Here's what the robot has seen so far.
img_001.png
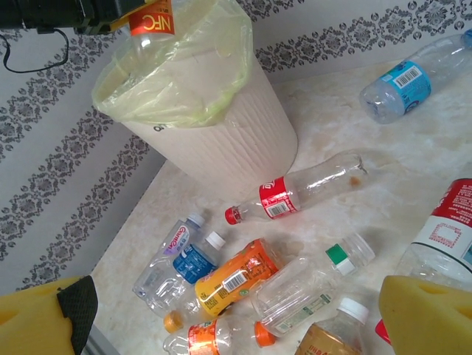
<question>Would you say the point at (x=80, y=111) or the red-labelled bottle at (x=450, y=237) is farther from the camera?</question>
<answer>I'd go with the point at (x=80, y=111).</answer>
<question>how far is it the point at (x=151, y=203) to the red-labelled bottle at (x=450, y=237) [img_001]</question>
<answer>I'd say 65.4 centimetres.</answer>
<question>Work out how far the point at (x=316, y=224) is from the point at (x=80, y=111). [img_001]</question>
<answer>65.7 centimetres or so.</answer>
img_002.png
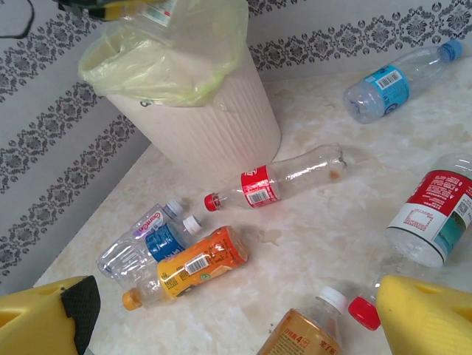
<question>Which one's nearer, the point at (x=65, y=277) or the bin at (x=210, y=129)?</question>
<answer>The bin at (x=210, y=129) is in front.</answer>
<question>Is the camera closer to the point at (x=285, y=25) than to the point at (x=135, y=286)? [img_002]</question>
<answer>no</answer>
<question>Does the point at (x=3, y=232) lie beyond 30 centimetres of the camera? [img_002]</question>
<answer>yes</answer>
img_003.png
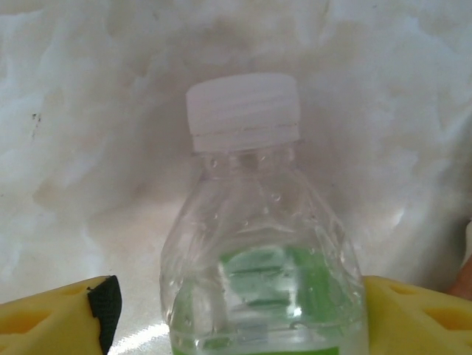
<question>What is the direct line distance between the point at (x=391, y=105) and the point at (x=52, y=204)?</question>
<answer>Roughly 14.5 centimetres.</answer>
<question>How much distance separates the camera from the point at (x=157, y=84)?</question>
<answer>About 11.2 centimetres from the camera.</answer>
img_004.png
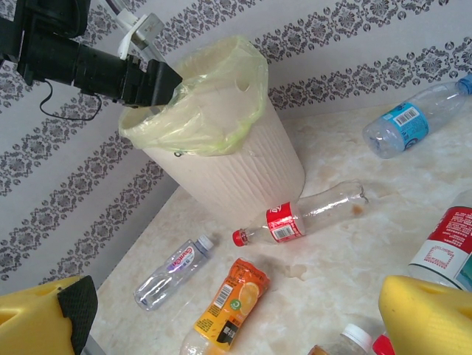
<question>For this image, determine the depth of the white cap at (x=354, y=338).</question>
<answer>I'd say 31.3 centimetres.</answer>
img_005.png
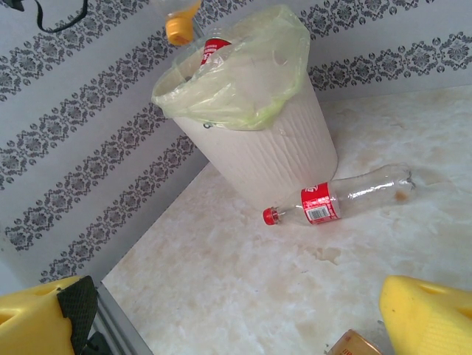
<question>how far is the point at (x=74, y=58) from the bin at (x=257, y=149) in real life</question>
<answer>About 55.0 centimetres.</answer>
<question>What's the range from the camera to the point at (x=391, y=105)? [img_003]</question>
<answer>11.5 centimetres or so.</answer>
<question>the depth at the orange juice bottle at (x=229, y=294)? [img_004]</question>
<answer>That's 42.9 centimetres.</answer>
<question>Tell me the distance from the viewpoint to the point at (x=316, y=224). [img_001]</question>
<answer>Its depth is about 45.3 centimetres.</answer>
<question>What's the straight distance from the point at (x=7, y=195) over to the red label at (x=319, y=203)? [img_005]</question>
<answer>It's about 67.7 centimetres.</answer>
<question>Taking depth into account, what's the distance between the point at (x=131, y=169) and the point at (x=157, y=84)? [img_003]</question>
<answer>Roughly 3.6 centimetres.</answer>
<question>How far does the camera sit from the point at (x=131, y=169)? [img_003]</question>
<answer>About 11.8 centimetres from the camera.</answer>
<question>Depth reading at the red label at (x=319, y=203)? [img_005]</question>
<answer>It's about 45.4 centimetres away.</answer>
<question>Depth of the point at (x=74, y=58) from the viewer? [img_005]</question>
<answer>Looks like 70.2 centimetres.</answer>
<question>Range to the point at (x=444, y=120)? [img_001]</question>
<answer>That's 43.2 centimetres.</answer>
